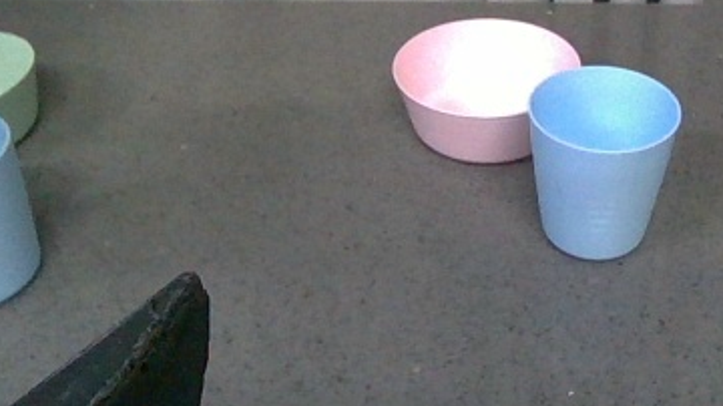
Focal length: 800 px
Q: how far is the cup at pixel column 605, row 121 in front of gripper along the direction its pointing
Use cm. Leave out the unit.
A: 30.3
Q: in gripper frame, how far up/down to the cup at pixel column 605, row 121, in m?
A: down: 0.155
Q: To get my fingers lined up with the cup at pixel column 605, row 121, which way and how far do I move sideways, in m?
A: right: 0.065
